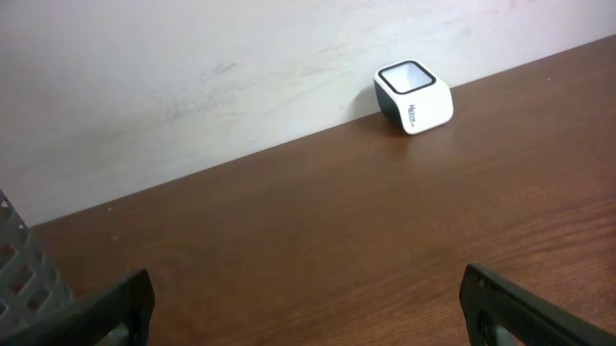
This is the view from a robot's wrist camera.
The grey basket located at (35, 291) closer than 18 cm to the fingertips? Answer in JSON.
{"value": false}
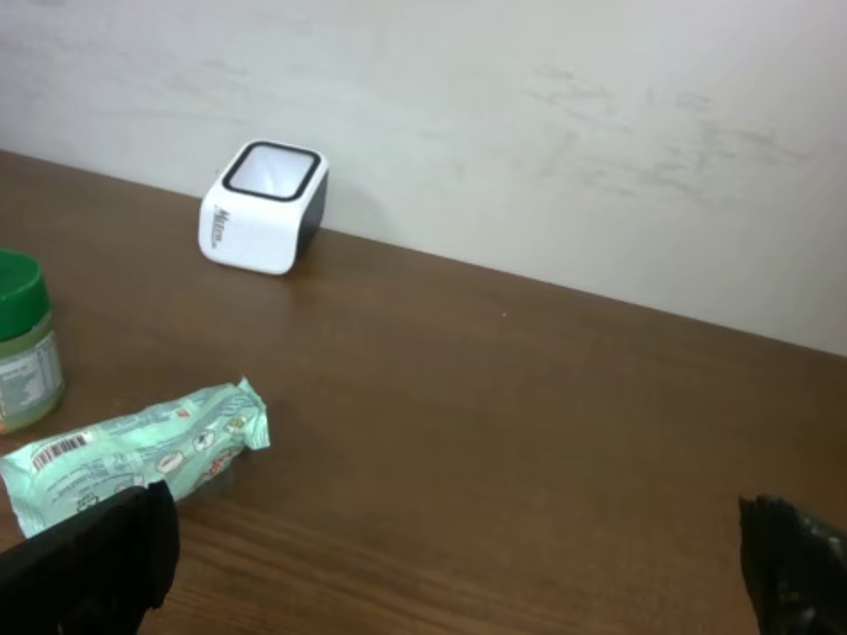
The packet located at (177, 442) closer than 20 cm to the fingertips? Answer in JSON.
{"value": false}
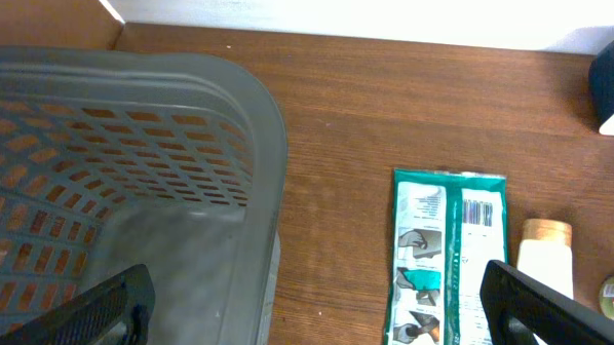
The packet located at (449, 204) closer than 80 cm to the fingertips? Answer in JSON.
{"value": true}
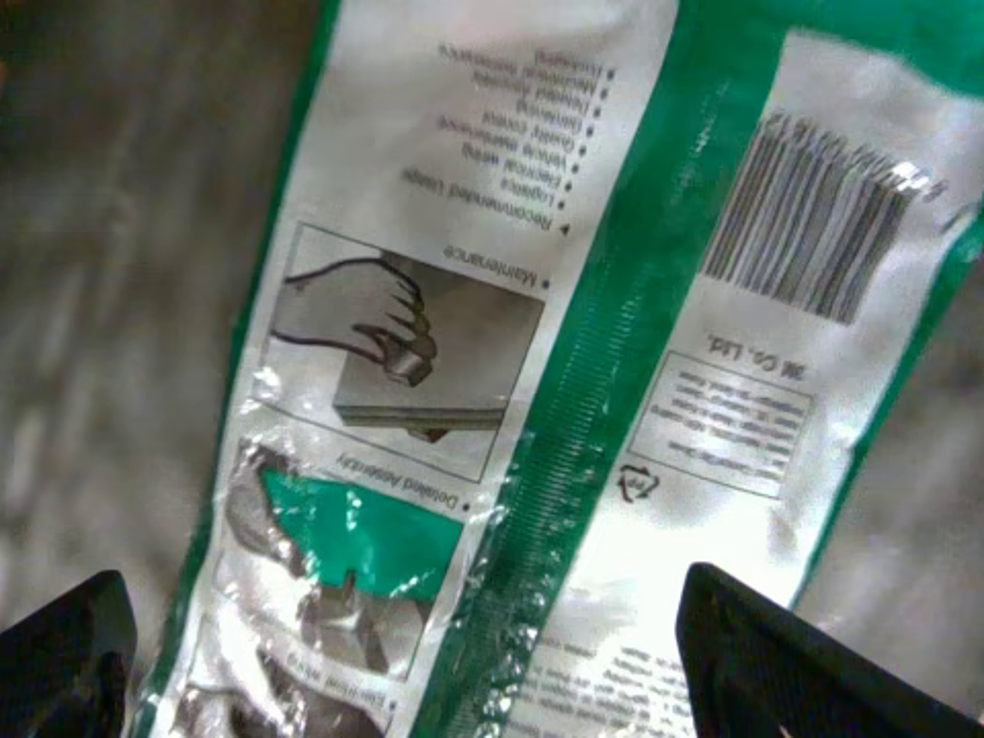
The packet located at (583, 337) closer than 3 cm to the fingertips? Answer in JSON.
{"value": false}
